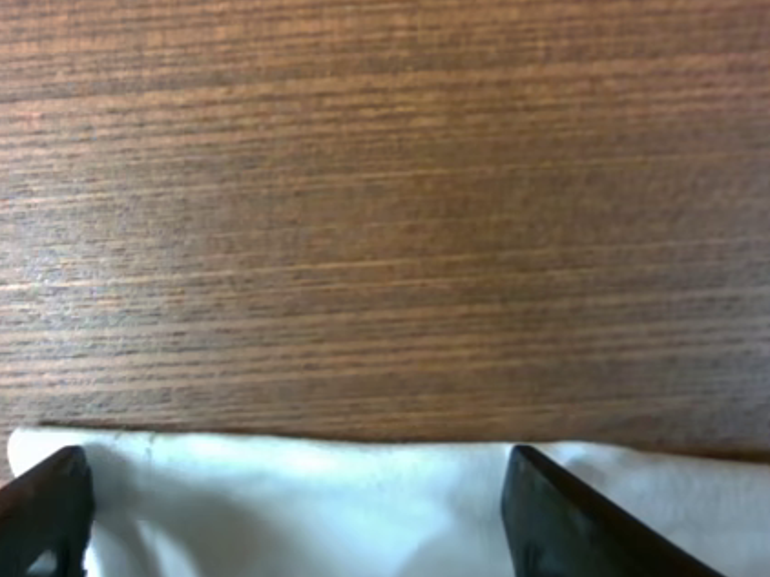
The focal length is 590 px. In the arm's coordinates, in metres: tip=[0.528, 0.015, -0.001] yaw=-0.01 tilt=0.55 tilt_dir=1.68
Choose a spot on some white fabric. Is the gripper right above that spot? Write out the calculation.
White fabric: at (241, 514)
Spot straight below the gripper: (299, 463)
Offset right in the image: about -0.010 m
Offset up in the image: about -0.008 m
Image right, in the arm's axes = (cos(yaw), sin(yaw)) = (cos(-0.01), sin(-0.01)) = (1.000, -0.010)
Image up, in the arm's axes = (-sin(yaw), cos(yaw)) = (0.010, 1.000)
Move = offset right * image right + offset up * image up = -0.010 * (1.000, -0.010) + (-0.008) * (0.010, 1.000) = (-0.010, -0.008) m
Target = tip + move = (0.528, 0.015) + (-0.010, -0.008) = (0.518, 0.007) m
Distance to move = sqrt((-0.010)^2 + (-0.008)^2) = 0.013 m
Lined up (within 0.02 m)? 0.013 < 0.02, so yes
